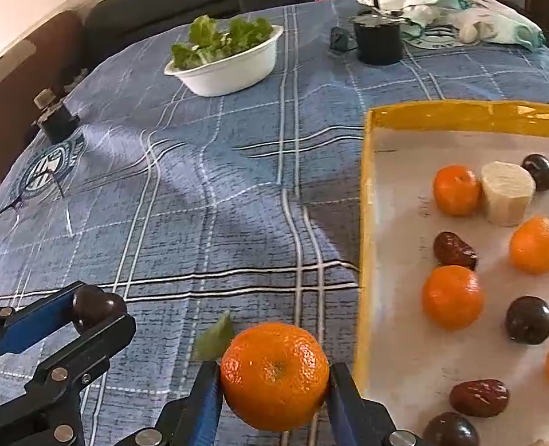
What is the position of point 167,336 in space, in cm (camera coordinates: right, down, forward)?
(-7.5, 7.7, 22.7)

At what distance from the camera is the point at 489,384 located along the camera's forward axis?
0.135 metres

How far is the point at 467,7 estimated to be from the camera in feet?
1.322

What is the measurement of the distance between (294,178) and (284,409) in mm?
216

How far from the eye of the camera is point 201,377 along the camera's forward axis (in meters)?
0.103

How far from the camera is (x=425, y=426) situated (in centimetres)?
14.5

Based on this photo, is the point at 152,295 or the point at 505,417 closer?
the point at 505,417

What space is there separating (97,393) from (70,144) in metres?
0.405

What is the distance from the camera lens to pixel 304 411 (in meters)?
0.100

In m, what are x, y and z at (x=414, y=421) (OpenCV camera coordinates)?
(0.073, 0.099, 0.148)

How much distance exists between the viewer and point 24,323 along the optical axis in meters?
0.130

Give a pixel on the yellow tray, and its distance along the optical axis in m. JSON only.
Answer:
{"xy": [476, 114], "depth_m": 0.237}

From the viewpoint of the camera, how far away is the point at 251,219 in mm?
273

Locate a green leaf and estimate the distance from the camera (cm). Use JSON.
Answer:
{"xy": [214, 336], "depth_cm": 21.8}

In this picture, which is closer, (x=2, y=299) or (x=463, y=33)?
(x=2, y=299)

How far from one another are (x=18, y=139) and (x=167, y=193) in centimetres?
141.5

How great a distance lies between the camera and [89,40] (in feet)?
4.870

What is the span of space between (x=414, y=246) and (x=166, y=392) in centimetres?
18.6
